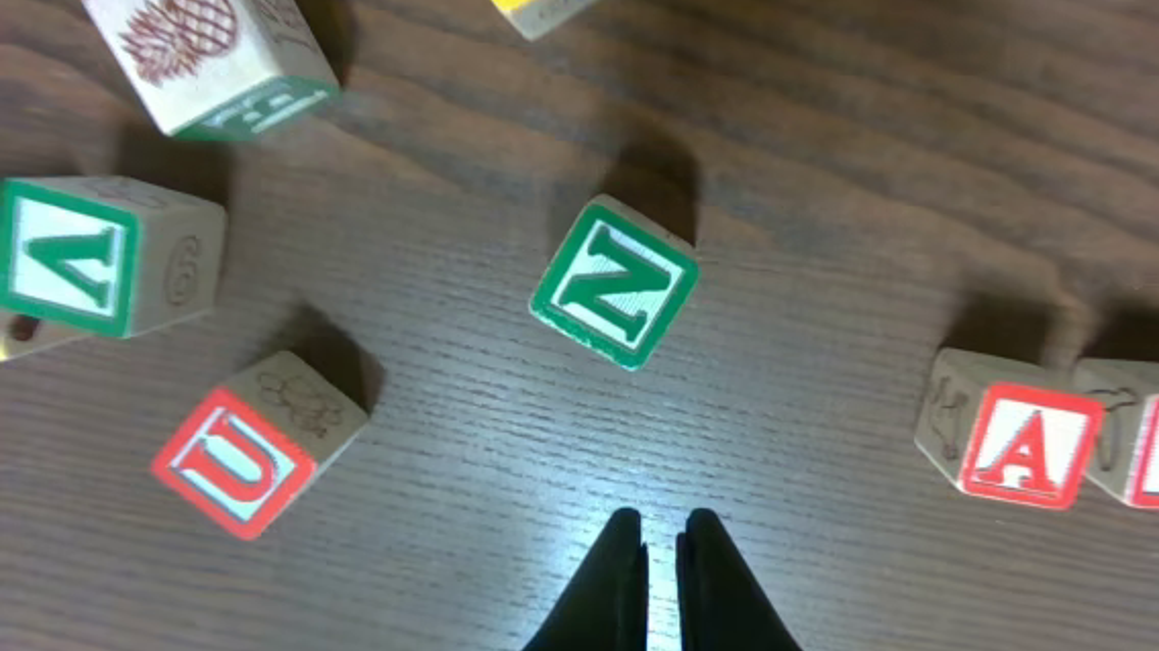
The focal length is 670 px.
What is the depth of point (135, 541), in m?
0.195
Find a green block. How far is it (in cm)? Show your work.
Pixel: (619, 280)
Opposite edges: (582, 342), (652, 225)
Span in the image = sqrt((652 - 582)^2 + (342 - 225)^2) = 136 px
Real span ≈ 3.1 cm
Depth = focal length * real span / span in the image = 670 * 3.1 / 136 = 15.3 cm
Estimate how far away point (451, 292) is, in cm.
17.9
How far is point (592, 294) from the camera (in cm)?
14.9
